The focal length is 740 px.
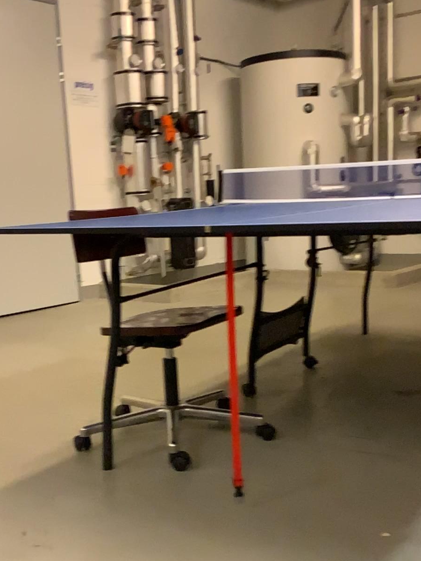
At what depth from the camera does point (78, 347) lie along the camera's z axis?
3.98 m

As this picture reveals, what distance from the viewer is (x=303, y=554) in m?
1.68

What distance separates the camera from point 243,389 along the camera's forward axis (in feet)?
9.72

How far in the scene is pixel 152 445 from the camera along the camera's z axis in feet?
8.00

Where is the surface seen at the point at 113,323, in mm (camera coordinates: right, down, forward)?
(-321, 142, 2460)

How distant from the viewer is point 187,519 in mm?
1887

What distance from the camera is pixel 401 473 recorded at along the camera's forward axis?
6.92 ft

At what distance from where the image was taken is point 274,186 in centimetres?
331

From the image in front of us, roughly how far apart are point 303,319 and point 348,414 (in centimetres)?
59

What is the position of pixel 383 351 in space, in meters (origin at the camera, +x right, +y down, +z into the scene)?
(0.85, 0.35, 3.63)

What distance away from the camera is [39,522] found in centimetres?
190

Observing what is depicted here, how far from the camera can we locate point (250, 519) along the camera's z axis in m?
1.87

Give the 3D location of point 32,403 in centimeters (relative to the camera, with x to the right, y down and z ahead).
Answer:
(-72, 50, 300)

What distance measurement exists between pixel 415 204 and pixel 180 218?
53 cm

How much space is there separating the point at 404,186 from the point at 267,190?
62 centimetres
